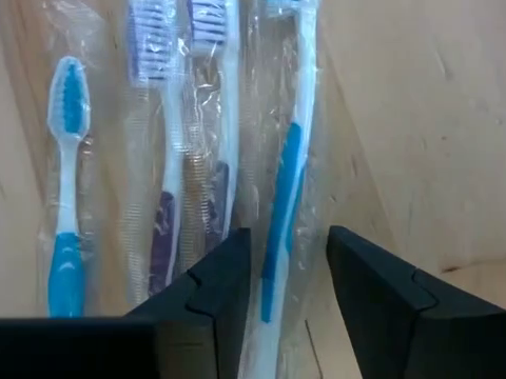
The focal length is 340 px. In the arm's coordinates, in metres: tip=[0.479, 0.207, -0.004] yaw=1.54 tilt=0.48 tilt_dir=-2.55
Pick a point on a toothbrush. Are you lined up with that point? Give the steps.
Toothbrush: at (69, 116)
Where the gripper would land: (298, 245)
Offset right in the image ≈ -0.079 m
Offset up in the image ≈ 0.044 m
Image right, in the arm's axes = (cos(yaw), sin(yaw)) = (cos(1.54), sin(1.54)) = (0.031, 1.000)
Image up, in the arm's axes = (-sin(yaw), cos(yaw)) = (-1.000, 0.031)
Move = offset right · image right + offset up · image up = -0.079 · (0.031, 1.000) + 0.044 · (-1.000, 0.031) = (-0.046, -0.078) m
Target = tip + move = (0.479, 0.207) + (-0.046, -0.078) = (0.433, 0.129) m
Length of the move = √((-0.046)² + (-0.078)²) = 0.091 m
Lined up (within 0.02 m)? 0.091 ≥ 0.02, so no
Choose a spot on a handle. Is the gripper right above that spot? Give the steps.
Handle: at (66, 275)
Where the gripper would land: (298, 245)
Offset right in the image ≈ -0.085 m
Offset up in the image ≈ -0.015 m
Image right, in the arm's axes = (cos(yaw), sin(yaw)) = (cos(1.54), sin(1.54)) = (0.031, 1.000)
Image up, in the arm's axes = (-sin(yaw), cos(yaw)) = (-1.000, 0.031)
Move = offset right · image right + offset up · image up = -0.085 · (0.031, 1.000) + (-0.015) · (-1.000, 0.031) = (0.012, -0.085) m
Target = tip + move = (0.479, 0.207) + (0.012, -0.085) = (0.491, 0.122) m
Length of the move = √(0.012² + (-0.085)²) = 0.086 m
Lined up (within 0.02 m)? 0.086 ≥ 0.02, so no
